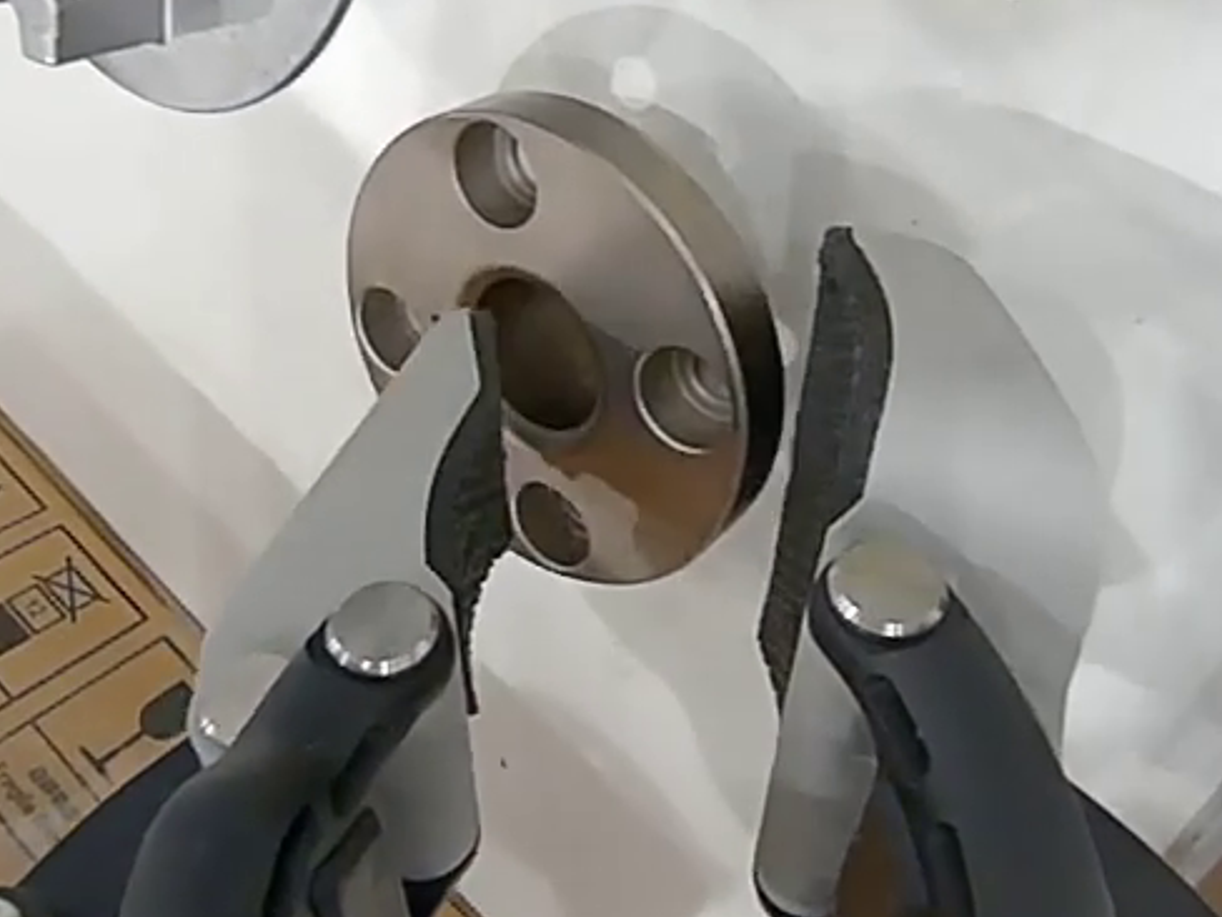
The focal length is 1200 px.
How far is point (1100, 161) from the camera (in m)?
0.104
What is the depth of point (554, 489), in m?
0.134
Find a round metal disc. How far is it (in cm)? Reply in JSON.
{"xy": [537, 216], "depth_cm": 12.2}
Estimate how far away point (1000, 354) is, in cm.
10.2
